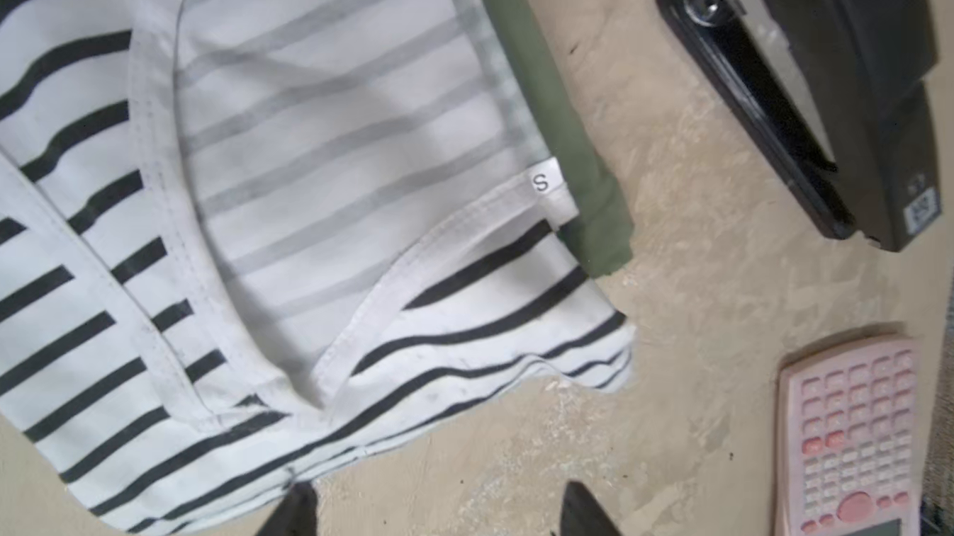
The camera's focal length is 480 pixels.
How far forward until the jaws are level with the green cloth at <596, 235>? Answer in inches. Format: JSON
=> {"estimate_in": 4.3}
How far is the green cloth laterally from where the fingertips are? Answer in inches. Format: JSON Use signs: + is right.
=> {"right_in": 2.4}
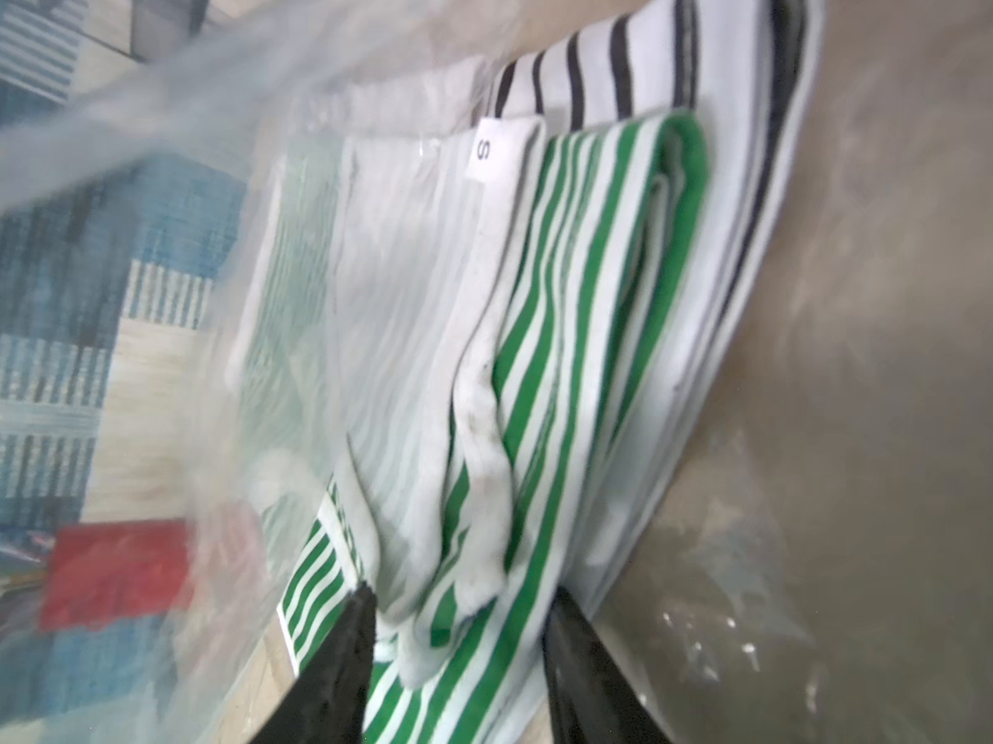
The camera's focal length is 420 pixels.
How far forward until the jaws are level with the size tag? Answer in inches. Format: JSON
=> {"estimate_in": 2.7}
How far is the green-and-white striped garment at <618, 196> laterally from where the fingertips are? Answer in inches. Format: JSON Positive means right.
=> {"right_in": 1.3}
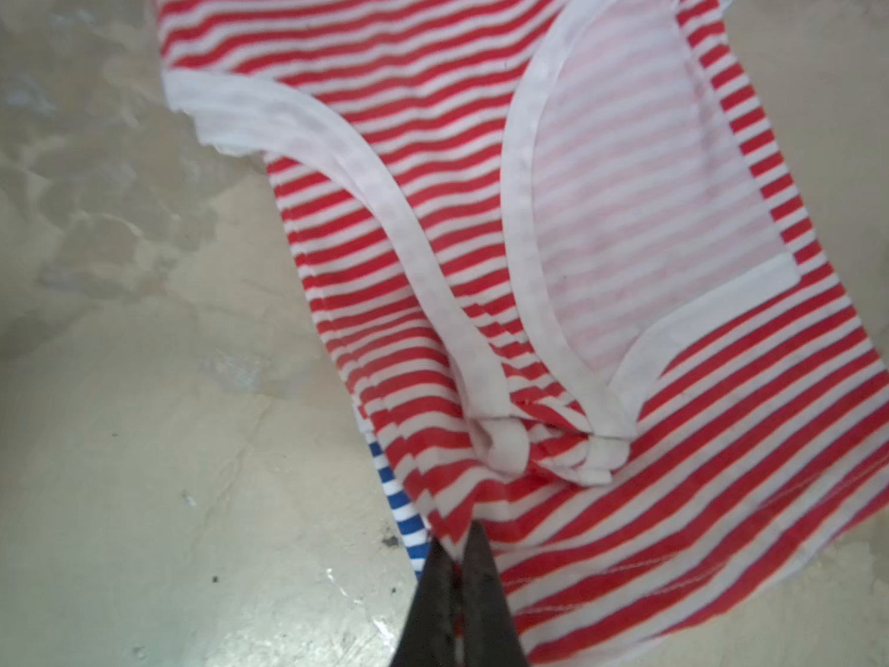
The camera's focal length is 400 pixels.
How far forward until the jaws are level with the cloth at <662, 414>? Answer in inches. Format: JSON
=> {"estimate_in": 2.4}
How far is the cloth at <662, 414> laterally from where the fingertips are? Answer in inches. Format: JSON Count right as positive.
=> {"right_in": 3.0}
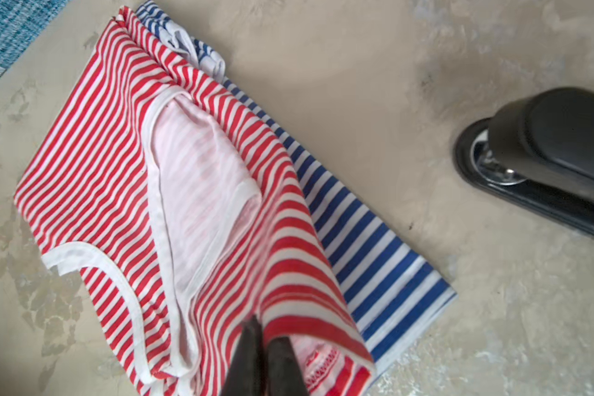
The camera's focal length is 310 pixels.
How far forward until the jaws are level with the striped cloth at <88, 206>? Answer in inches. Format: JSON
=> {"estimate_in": 6.3}
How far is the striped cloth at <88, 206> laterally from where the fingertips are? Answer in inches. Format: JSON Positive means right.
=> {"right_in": -6.0}
